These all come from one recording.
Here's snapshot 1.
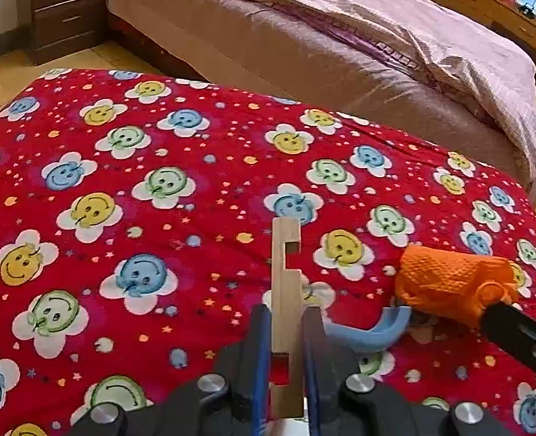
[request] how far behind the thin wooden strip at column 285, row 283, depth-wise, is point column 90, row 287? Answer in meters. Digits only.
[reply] 0.043
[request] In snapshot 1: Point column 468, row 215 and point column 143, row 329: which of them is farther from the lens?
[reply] point column 468, row 215
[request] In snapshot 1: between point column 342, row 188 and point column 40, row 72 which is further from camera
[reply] point column 40, row 72
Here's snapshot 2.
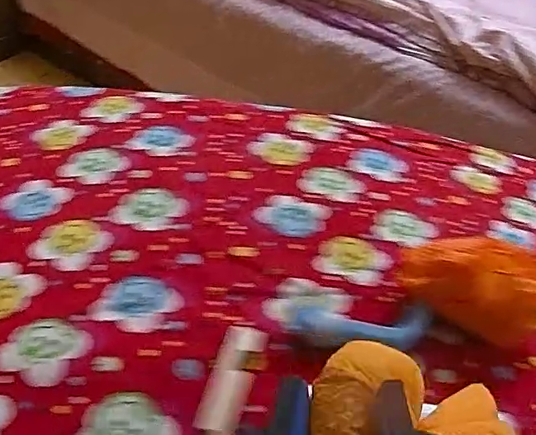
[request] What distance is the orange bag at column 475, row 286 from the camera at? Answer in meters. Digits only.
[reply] 0.226
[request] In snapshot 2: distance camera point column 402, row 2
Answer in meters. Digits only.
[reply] 0.960
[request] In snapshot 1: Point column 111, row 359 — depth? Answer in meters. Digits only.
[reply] 0.145
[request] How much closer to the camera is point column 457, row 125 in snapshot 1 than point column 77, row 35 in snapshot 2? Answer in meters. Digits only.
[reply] 0.698
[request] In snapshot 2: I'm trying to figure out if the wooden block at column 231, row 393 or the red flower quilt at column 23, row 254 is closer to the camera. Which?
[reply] wooden block
